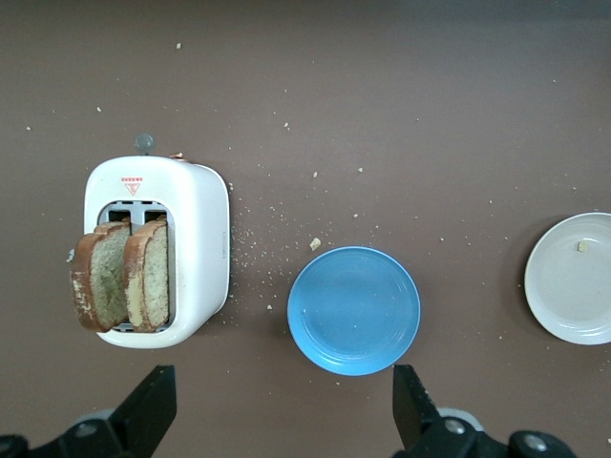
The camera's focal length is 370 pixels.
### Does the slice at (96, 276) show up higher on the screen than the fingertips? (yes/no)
Yes.

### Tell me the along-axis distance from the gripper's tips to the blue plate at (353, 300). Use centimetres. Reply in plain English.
In the gripper's forward direction, the gap from the tips to the blue plate at (353, 300) measures 39.7 centimetres.

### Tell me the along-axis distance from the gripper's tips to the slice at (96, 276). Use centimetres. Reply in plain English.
In the gripper's forward direction, the gap from the tips to the slice at (96, 276) measures 18.9 centimetres.

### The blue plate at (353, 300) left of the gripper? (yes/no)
No

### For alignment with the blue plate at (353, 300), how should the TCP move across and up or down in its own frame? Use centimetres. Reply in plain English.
The in-plane displacement from the gripper axis to the blue plate at (353, 300) amounts to 7.8 centimetres right and 7.5 centimetres down.

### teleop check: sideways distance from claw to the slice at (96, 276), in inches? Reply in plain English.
The lateral shift required before the jaws line up with the slice at (96, 276) is 7.6 inches left.

